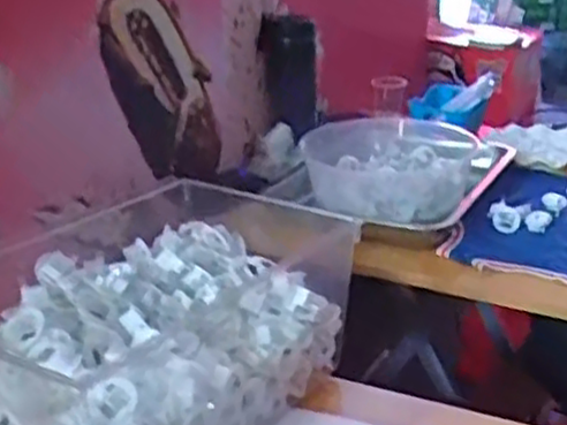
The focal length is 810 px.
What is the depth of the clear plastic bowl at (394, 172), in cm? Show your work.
Edges: (304, 162), (489, 181)
Actual size ~ 27.6 cm
Apparent size = sqrt((489 - 304)**2 + (181 - 162)**2) = 186 px
Distance = focal length * actual size / apparent size = 810 * 27.6 / 186 = 120.2 cm
